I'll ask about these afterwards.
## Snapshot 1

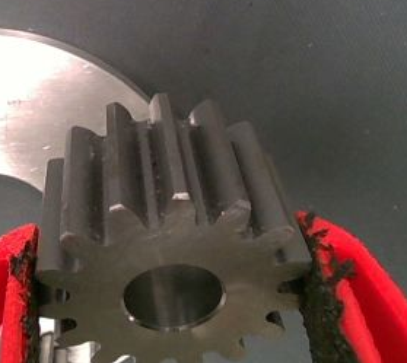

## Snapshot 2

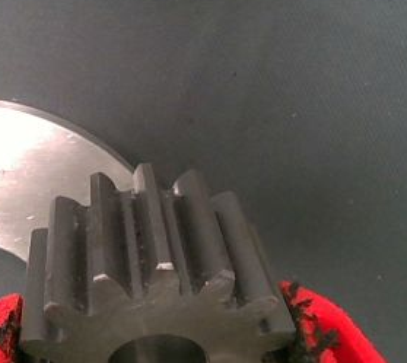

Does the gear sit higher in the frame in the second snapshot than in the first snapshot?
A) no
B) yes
A
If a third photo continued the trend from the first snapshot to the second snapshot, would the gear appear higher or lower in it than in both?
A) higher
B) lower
B
